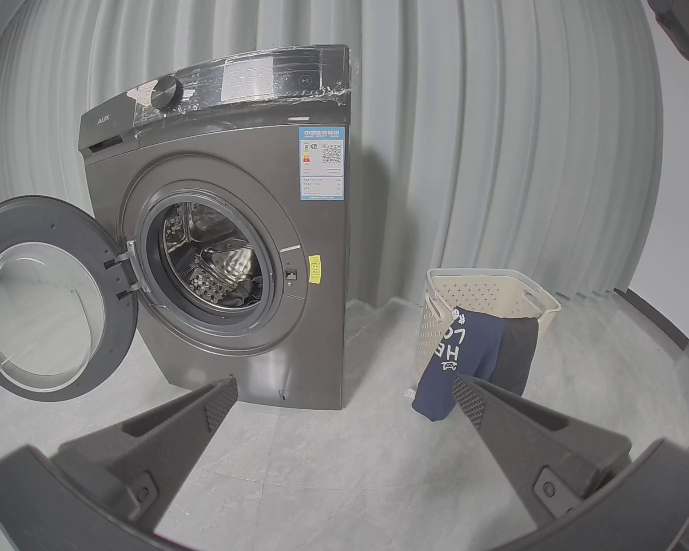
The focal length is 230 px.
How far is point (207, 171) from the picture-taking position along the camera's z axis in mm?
330

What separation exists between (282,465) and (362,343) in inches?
20.58

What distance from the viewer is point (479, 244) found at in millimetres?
924

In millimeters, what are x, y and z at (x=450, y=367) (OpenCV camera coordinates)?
(257, 225, 512)

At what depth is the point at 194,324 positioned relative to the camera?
48.8 cm

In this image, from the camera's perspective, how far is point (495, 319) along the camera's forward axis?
0.484 meters

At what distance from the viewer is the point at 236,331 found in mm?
486

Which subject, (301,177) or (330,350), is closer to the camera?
(301,177)

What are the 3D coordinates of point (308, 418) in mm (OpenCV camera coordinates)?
(-103, 423, 615)

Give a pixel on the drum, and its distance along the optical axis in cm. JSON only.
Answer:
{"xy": [212, 257], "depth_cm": 74.5}

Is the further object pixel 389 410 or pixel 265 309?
pixel 389 410

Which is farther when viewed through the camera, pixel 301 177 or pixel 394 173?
pixel 394 173

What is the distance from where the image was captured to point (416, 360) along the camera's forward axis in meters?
0.793

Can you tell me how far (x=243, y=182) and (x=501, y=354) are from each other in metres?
0.665

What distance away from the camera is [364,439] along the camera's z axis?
1.841 feet

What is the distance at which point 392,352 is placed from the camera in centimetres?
86.0

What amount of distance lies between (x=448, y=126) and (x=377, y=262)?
0.615 m

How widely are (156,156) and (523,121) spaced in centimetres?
123.9
